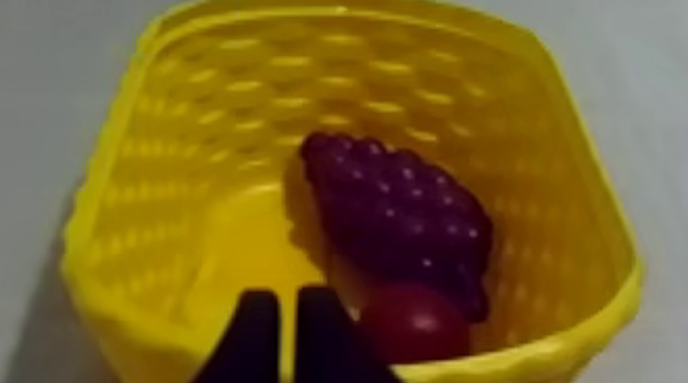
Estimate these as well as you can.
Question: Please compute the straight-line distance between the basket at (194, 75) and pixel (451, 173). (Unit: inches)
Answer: Approximately 5.3 inches

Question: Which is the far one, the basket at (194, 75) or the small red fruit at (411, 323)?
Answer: The basket

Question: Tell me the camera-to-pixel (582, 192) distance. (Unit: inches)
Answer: Approximately 11.7 inches

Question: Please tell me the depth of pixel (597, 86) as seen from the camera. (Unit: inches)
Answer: Approximately 21.2 inches

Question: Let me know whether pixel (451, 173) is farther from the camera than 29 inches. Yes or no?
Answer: No

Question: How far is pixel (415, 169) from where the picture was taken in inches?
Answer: Approximately 14.8 inches

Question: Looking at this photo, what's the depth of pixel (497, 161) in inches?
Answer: Approximately 14.9 inches

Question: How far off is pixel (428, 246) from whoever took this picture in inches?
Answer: Approximately 13.3 inches

